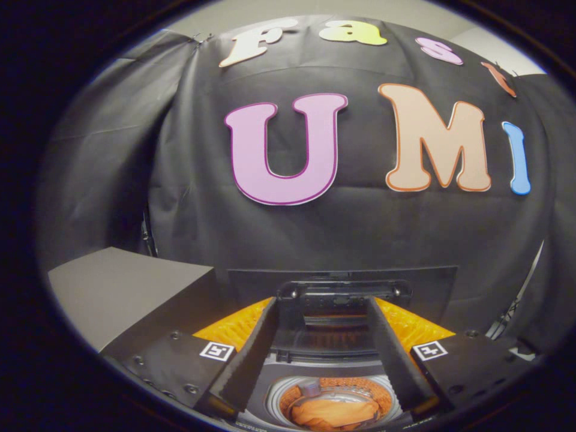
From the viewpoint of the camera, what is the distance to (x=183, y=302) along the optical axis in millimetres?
208

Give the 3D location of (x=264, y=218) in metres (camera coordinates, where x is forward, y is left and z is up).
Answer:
(0.497, 0.061, -0.007)

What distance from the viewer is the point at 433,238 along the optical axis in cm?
37.0

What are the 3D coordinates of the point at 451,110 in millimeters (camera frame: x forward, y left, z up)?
(277, -363, 304)

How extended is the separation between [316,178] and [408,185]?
0.654 feet

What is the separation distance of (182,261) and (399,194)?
2.152 ft

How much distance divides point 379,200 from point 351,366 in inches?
15.90

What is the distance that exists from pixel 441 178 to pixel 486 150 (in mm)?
201

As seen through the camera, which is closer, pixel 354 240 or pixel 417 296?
pixel 417 296

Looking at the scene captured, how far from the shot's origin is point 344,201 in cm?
41.8

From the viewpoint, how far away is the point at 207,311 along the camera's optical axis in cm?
24.8

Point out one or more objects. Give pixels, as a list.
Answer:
- washing machine (276,390)

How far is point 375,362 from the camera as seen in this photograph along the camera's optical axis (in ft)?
0.795

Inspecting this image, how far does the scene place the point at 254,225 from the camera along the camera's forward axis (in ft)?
1.675

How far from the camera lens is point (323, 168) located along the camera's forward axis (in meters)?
0.408

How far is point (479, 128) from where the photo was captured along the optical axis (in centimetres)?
26.3

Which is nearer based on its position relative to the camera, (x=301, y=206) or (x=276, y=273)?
(x=276, y=273)

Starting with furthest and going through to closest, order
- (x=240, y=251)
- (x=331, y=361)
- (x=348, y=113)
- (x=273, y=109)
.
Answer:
(x=240, y=251), (x=273, y=109), (x=348, y=113), (x=331, y=361)
